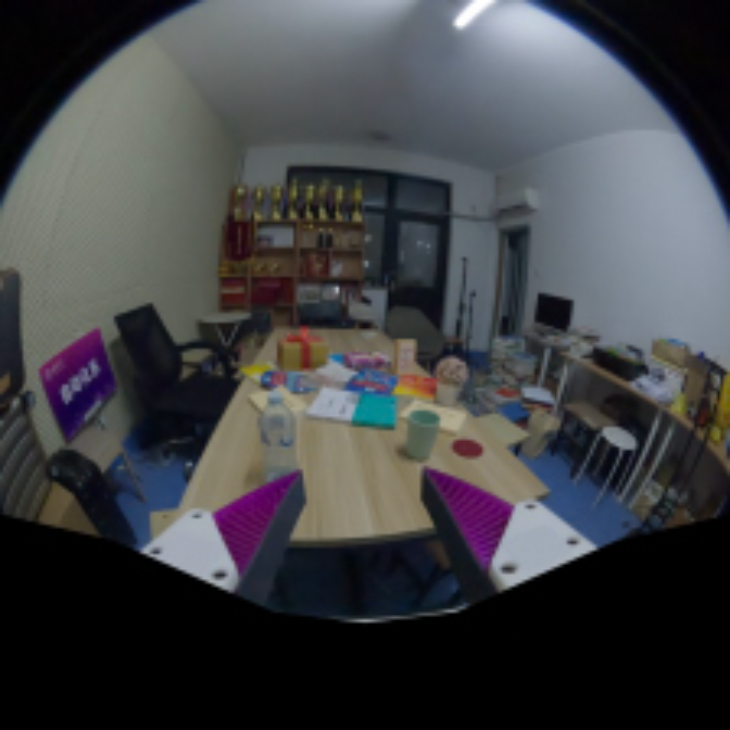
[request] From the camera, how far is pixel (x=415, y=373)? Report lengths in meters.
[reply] Estimated at 1.304 m.
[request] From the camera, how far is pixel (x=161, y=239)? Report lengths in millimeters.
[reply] It's 1690 mm away.
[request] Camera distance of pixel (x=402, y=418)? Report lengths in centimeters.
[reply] It's 90.0 cm away.
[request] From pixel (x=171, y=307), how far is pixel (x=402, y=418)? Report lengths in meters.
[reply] Close to 2.330 m.
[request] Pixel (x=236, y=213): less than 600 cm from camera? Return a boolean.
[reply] true
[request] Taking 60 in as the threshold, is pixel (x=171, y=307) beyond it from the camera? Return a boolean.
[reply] true
